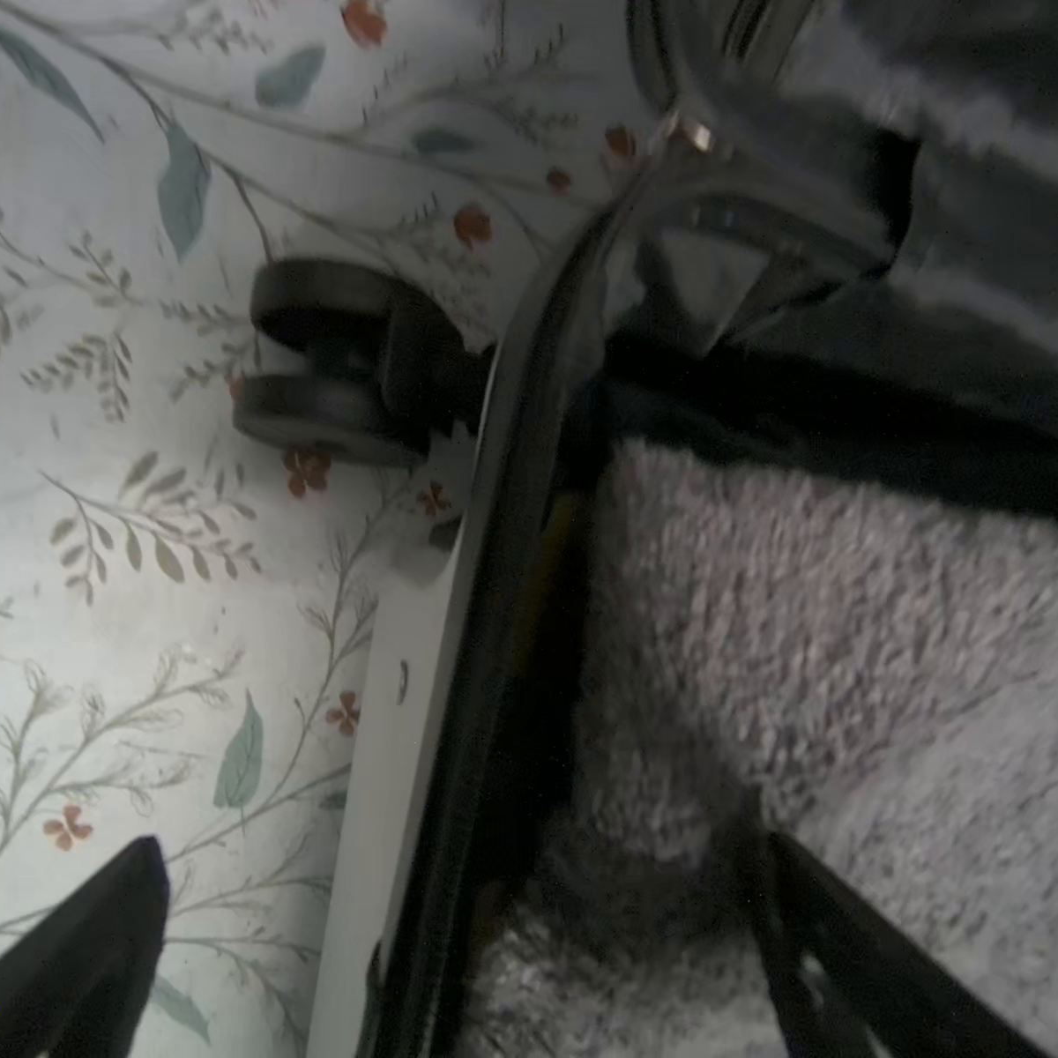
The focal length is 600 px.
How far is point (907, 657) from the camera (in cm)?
10.7
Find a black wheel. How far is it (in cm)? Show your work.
Pixel: (312, 413)
Opposite edges: (236, 402), (426, 434)
Apparent size = sqrt((426 - 236)^2 + (434 - 402)^2) = 193 px
True size: about 5.1 cm
Distance = focal length * true size / apparent size = 600 * 5.1 / 193 = 15.9 cm
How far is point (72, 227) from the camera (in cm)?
18.2
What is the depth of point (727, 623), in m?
0.102
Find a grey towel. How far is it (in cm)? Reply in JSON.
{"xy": [1000, 703], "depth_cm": 11.6}
